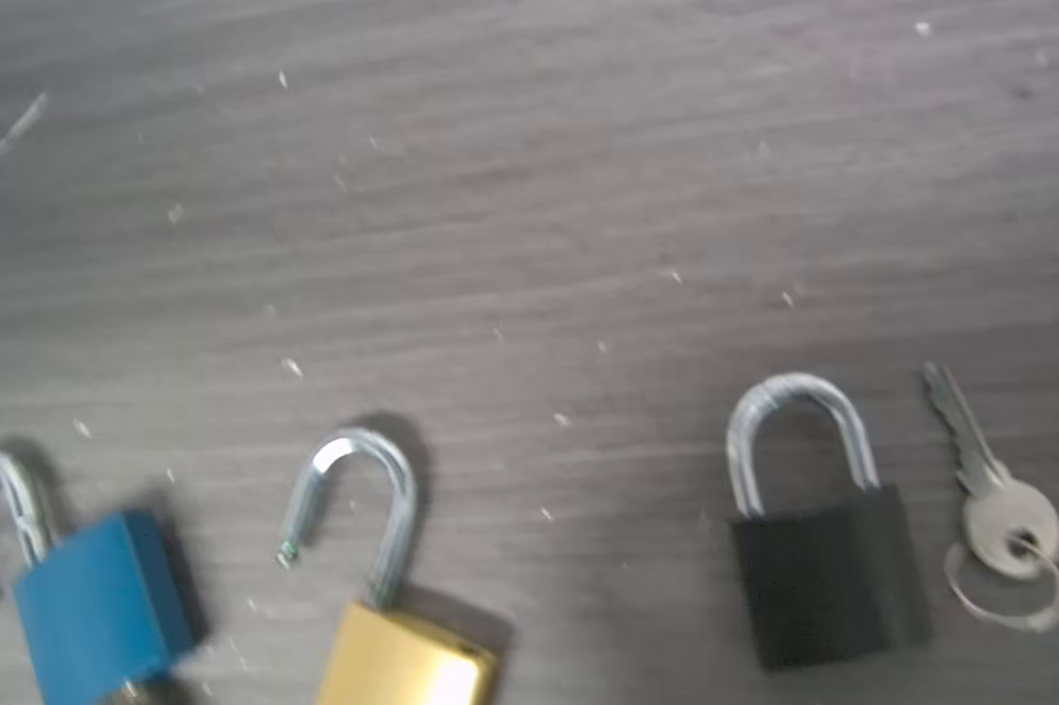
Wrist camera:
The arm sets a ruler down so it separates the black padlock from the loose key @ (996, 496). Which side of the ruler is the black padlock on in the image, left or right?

left

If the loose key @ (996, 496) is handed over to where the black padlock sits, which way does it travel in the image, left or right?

left

